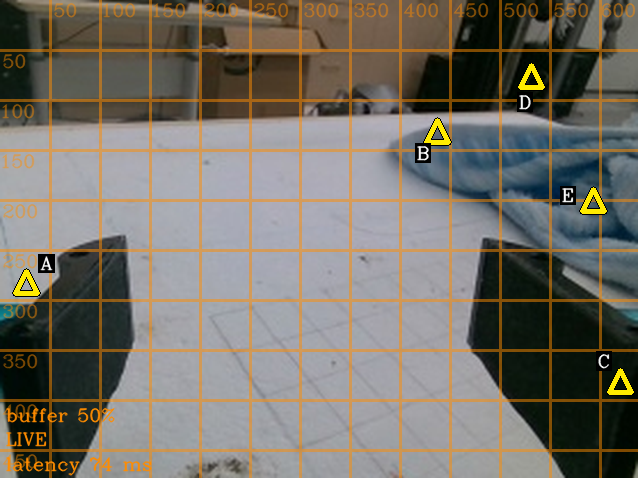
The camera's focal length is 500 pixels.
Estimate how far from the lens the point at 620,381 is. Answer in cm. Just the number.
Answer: 6.8
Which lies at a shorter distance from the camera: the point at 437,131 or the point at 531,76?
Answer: point at 437,131
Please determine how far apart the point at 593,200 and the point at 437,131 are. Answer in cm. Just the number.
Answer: 11.9
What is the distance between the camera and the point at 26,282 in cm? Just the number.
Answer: 20.3
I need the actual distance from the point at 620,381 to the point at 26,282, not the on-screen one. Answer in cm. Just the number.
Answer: 21.4
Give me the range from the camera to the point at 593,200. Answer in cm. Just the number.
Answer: 34.4
